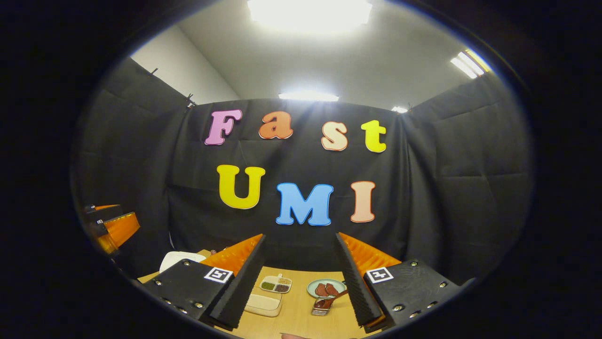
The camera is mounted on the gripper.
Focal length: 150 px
Prompt: Distance of point <227, 182> from the lens in centimetres? Return JSON.
Response: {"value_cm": 88.6}

Prompt: Distance of point <333, 101> from the lens in centimetres? Return JSON.
Response: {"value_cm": 104.5}

Prompt: Distance of point <376, 93> from the lens in centimetres? Return JSON.
Response: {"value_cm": 229.9}

Prompt: Distance of point <324, 125> from the lens in centimetres? Return JSON.
Response: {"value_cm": 98.5}

Prompt: Distance of point <182, 173> from the lens in centimetres? Return JSON.
Response: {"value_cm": 86.4}

Prompt: Distance of point <314, 266> from the lens in centimetres? Return JSON.
Response: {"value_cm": 82.8}

Prompt: Give me the depth of point <353, 129>. Answer in centimetres. Return JSON.
Response: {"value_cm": 98.8}

Prompt: From point <227, 182>, how far is point <333, 101> in centimetres? Return JSON.
Response: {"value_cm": 101.4}

